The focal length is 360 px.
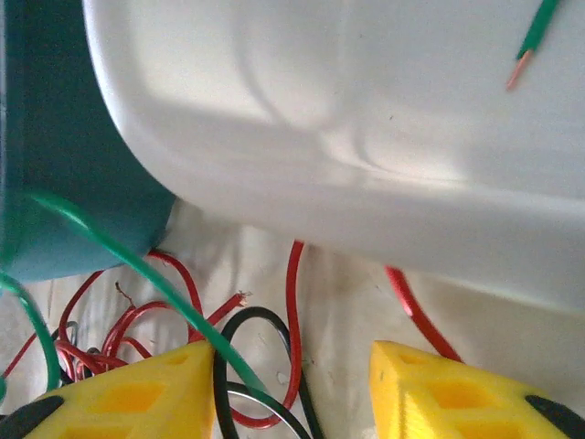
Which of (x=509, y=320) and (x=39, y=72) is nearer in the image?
(x=509, y=320)

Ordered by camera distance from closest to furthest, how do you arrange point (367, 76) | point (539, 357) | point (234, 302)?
point (539, 357) → point (367, 76) → point (234, 302)

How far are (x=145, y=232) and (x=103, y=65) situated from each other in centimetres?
10.0

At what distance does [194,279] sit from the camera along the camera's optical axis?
15.5 cm

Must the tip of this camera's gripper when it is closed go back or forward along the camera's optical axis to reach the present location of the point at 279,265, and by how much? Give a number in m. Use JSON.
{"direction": "forward", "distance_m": 0.031}

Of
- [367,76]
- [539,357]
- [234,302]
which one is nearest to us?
[539,357]

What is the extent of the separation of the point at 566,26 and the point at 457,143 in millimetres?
30

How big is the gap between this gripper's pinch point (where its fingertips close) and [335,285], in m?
0.03

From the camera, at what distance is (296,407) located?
0.12 meters

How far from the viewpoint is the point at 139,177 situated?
145 millimetres

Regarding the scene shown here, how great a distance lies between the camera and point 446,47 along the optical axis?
3.49 inches

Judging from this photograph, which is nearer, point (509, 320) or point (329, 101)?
point (509, 320)

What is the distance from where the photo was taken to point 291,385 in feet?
0.38

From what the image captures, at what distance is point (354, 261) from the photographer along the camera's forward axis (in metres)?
0.11

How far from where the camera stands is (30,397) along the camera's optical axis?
0.972 feet

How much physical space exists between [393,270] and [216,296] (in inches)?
3.06

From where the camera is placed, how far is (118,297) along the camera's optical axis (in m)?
0.20

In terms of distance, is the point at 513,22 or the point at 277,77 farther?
the point at 277,77

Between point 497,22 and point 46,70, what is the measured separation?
130 millimetres

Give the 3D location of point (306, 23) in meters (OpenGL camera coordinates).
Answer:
(0.005, 0.065, -0.115)

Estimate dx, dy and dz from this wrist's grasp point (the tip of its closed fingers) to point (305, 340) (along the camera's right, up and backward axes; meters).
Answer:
(0.004, -0.003, -0.024)

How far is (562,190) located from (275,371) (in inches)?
3.93

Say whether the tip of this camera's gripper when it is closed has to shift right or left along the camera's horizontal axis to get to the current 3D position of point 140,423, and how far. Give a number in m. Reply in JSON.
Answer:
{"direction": "left", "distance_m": 0.025}

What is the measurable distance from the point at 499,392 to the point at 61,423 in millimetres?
75

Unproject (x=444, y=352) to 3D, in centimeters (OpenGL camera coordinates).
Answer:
(3.7, -3.2, -8.8)

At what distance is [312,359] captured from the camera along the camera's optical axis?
11.6cm

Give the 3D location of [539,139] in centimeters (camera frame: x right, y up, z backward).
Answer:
(5.3, 1.8, -7.7)
